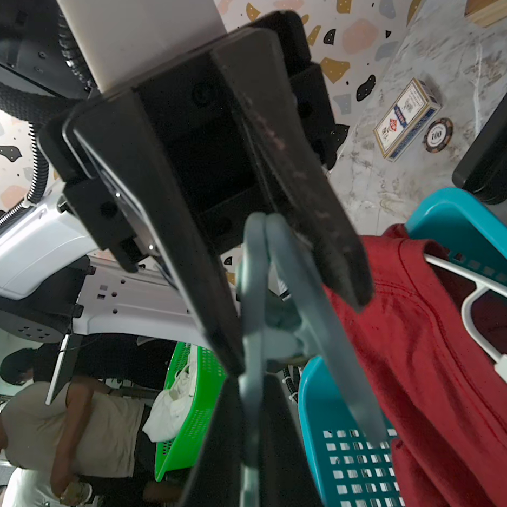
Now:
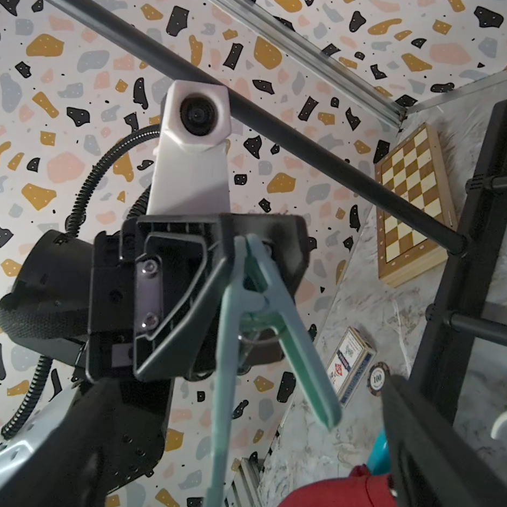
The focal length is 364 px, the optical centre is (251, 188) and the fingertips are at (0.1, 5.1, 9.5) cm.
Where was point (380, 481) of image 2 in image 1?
[416, 246]
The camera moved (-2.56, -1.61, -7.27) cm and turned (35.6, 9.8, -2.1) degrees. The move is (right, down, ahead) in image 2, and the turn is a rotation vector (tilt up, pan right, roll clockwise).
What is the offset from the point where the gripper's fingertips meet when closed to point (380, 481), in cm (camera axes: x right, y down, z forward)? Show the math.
In image 1: (416, 246)
Lens distortion: small, but non-square pixels can throw off triangulation
Estimated depth ≈ 27.1 cm
Right of the camera ≈ 9.7 cm
Down from the camera ≈ 20.4 cm
Offset = (right, down, depth) - fingertips = (9.7, 20.4, 27.1) - (0.1, 5.1, 9.5) = (9.6, 15.3, 17.6) cm
If I closed now, would that point be between the fingertips? no
